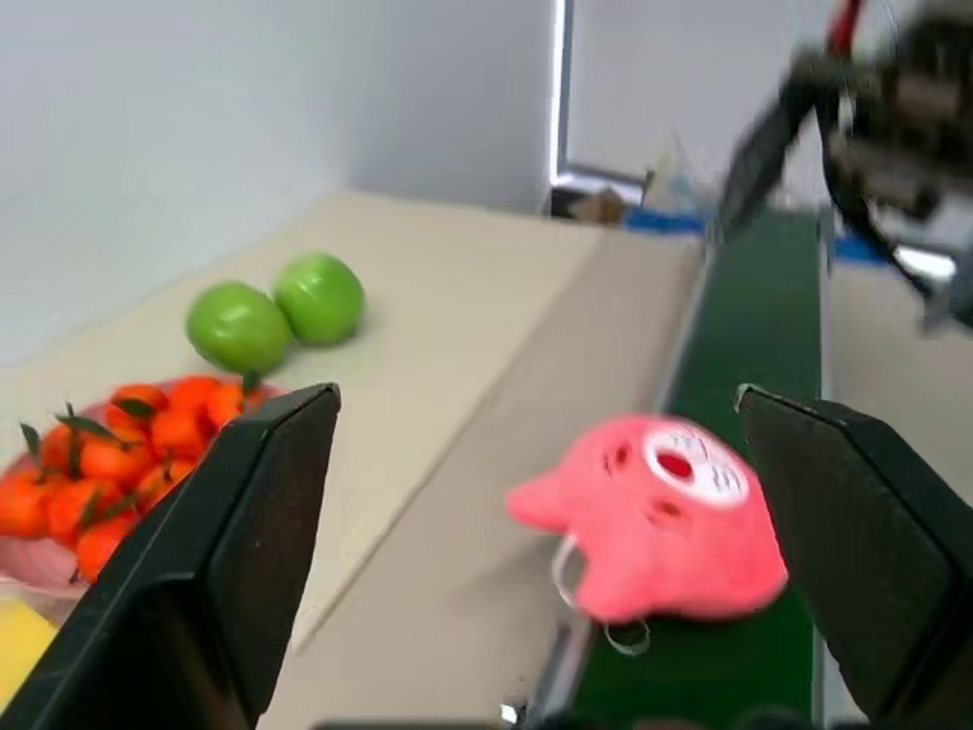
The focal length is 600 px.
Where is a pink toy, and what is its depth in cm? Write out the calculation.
Location: (657, 502)
Edges: (588, 432), (721, 618)
Span in pixels = sqrt((721 - 588)^2 + (618 - 432)^2) = 229 px
Actual span ≈ 9.1 cm
Distance = focal length * actual span / span in pixels = 600 * 9.1 / 229 = 23.8 cm
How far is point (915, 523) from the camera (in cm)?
6.3
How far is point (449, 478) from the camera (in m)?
0.384
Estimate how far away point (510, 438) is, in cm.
41.4
